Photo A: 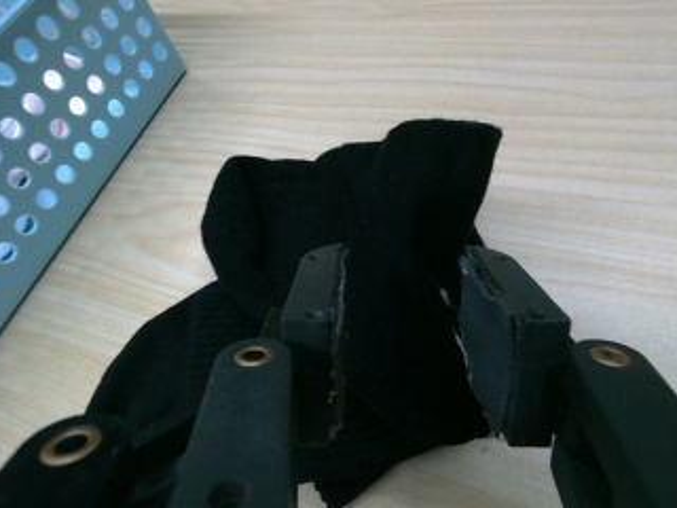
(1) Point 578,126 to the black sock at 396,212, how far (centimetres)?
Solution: Roughly 10.6 cm in a straight line.
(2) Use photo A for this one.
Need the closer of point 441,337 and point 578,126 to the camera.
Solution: That would be point 441,337.
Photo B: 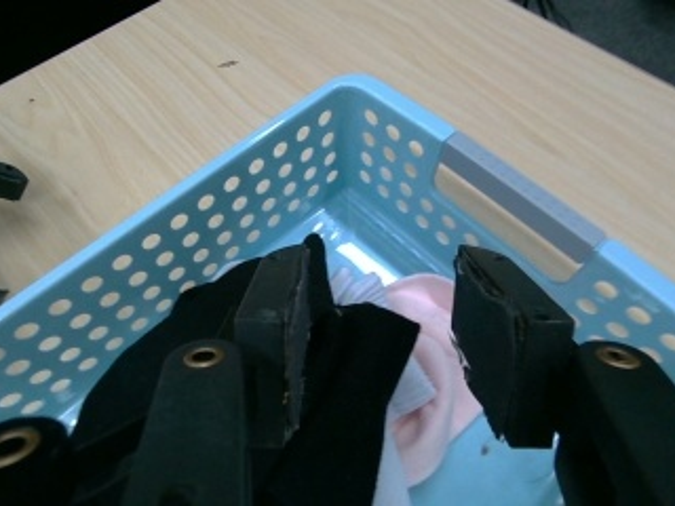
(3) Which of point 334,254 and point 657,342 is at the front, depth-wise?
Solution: Looks like point 657,342.
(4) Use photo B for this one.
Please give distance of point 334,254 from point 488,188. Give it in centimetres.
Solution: Roughly 10.3 cm.
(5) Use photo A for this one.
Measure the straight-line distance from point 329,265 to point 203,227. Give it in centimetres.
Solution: Best guess: 11.9 cm.
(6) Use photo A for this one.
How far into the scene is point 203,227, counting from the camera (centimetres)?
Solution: Roughly 19.8 cm.
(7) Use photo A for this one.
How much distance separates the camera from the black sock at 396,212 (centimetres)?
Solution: Maybe 14.3 cm.
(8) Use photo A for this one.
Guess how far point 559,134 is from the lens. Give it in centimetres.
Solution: Looks like 19.2 cm.
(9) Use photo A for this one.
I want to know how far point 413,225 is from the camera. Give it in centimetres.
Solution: About 14.2 cm.
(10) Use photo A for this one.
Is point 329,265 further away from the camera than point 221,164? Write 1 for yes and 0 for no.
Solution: 0
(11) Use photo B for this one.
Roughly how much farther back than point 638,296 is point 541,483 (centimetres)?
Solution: 3.7 cm, approximately.
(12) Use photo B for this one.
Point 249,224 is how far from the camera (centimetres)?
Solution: I'd estimate 24.9 cm.
